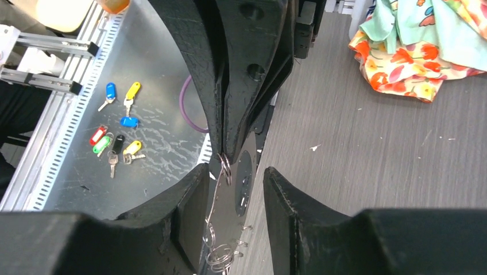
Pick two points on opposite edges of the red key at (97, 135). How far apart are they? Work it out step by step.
True span ≈ 5.6 cm
Endpoints: (90, 144), (106, 126)
Apparent span = √((106 - 90)² + (144 - 126)²) = 24 px
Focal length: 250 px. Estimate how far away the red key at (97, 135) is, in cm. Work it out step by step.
Depth = focal length · true span / apparent span = 250 · 5.6 / 24 = 58.3 cm
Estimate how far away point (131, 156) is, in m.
0.564
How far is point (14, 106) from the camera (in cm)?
74.4
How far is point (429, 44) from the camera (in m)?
0.471
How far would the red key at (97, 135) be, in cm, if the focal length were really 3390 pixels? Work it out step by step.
Depth = focal length · true span / apparent span = 3390 · 5.6 / 24 = 791.0 cm
